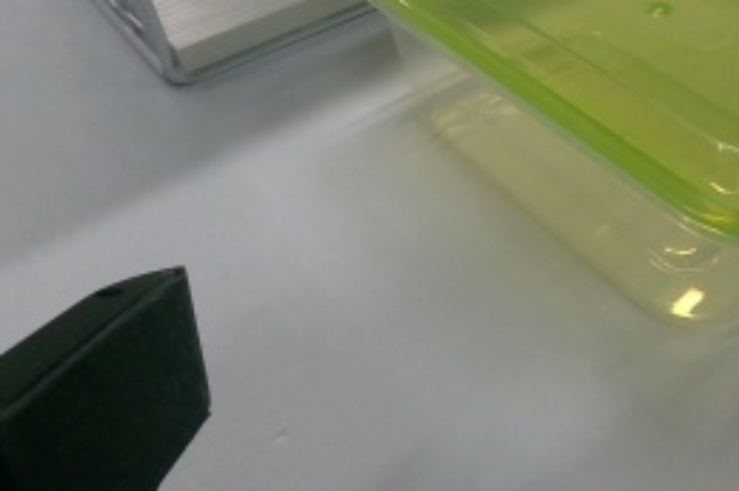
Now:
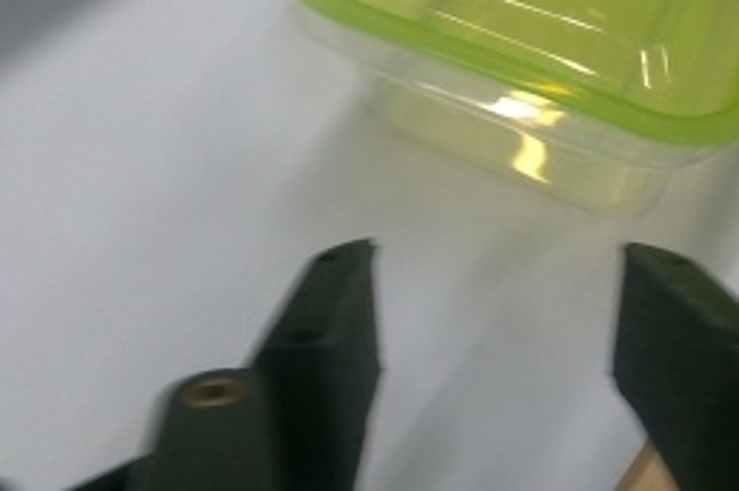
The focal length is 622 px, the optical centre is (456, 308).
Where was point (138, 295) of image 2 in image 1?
[495, 245]
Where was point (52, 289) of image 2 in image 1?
[420, 229]
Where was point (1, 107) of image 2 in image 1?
[381, 96]
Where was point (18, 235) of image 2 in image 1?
[392, 185]
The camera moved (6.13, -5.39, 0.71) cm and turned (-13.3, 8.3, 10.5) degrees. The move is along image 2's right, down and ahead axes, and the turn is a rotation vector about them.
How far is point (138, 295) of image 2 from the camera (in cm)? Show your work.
Same point in image 1: (495, 245)
Lens distortion: small
Corrected for the turn = (495, 245) rotated by (13.3, -8.3, -10.5) degrees = (378, 95)
Shift in x = 378 - 138 = 240 px
Pixels from centre = 378 - 456 = -78 px
Depth = (focal length * move right - pixels from centre * move ahead) / shift = (622 * 6.13 - (-78) * 0.71) / 240 = (3812.86 - (-55.38)) / 240 = 3868.24 / 240 = 16.1 cm
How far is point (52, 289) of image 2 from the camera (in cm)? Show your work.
Same point in image 1: (420, 229)
Lens distortion: small
Corrected for the turn = (420, 229) rotated by (13.3, -8.3, -10.5) degrees = (294, 90)
Shift in x = 294 - 52 = 242 px
Pixels from centre = 294 - 456 = -162 px
Depth = (focal length * move right - pixels from centre * move ahead) / shift = (622 * 6.13 - (-162) * 0.71) / 242 = (3812.86 - (-115.02)) / 242 = 3927.88 / 242 = 16.2 cm
